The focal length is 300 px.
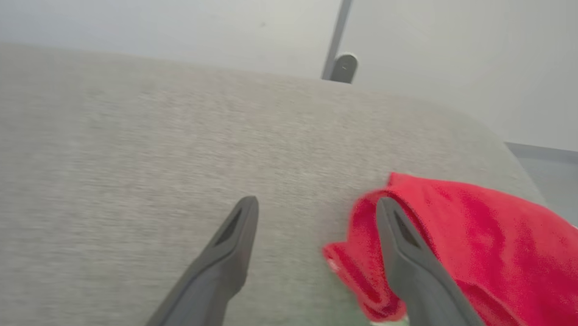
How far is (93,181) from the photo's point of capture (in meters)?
0.185

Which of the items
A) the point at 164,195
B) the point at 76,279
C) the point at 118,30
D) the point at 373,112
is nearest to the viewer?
the point at 76,279

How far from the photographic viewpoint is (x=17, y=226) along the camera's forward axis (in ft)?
0.523

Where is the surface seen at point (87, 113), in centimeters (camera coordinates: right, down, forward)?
(-14.4, -3.5, 22.2)

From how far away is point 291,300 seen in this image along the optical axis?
0.164 metres

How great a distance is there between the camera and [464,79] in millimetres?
550

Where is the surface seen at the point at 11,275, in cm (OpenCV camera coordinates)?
(-12.9, 5.2, 14.5)

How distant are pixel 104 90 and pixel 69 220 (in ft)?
0.390

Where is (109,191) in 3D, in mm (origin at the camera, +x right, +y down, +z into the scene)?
(-105, 17, 183)

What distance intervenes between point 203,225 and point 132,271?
0.041 metres

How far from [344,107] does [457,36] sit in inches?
13.15

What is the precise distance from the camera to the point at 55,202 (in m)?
0.172

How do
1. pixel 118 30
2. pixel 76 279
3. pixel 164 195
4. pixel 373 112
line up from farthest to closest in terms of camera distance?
pixel 118 30 > pixel 373 112 > pixel 164 195 > pixel 76 279

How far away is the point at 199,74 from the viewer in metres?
0.281

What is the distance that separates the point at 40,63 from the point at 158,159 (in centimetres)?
14.9

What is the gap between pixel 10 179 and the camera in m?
0.176

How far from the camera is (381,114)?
0.967ft

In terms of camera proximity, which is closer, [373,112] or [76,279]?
[76,279]

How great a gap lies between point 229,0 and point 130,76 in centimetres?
20.7

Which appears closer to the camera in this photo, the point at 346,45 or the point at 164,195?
the point at 164,195

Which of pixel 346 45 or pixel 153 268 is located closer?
pixel 153 268

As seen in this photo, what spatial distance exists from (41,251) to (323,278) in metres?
0.145

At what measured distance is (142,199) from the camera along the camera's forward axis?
0.184 m
